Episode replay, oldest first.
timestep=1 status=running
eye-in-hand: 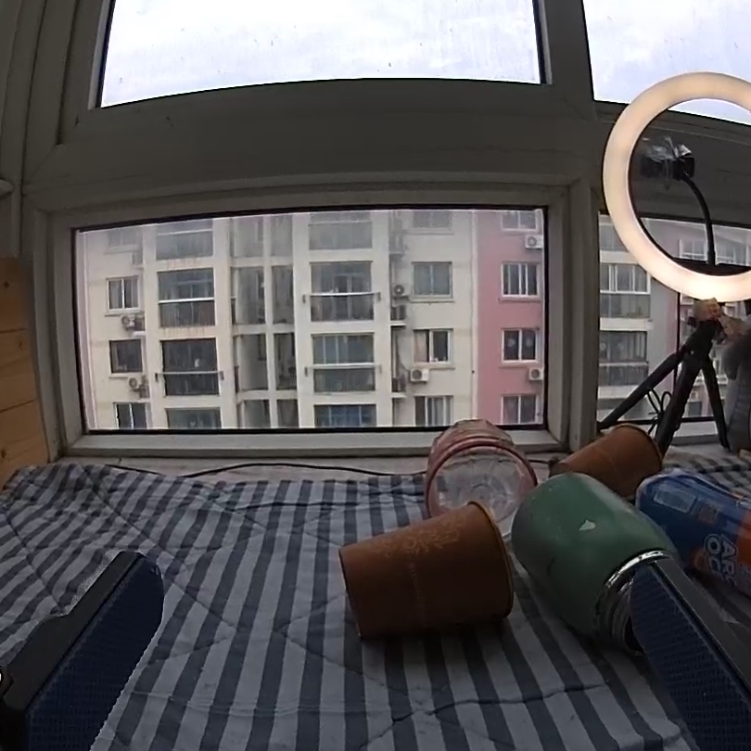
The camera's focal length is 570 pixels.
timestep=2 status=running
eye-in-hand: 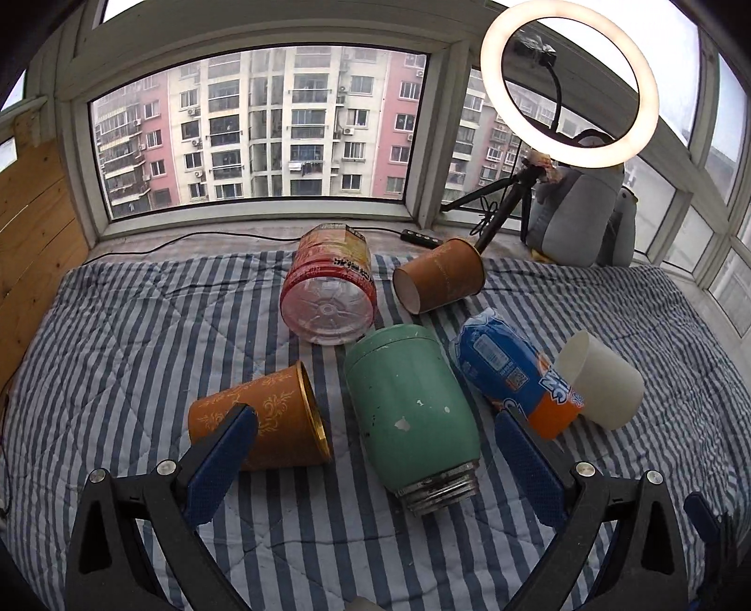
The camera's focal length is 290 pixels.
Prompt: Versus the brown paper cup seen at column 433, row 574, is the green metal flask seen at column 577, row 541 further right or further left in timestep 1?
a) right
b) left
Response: a

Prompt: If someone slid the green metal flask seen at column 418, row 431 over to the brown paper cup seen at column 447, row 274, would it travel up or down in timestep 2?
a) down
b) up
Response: b

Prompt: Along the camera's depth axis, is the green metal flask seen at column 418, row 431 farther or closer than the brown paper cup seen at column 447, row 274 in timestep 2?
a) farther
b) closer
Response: b

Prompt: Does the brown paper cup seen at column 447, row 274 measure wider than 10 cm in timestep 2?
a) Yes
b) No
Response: b

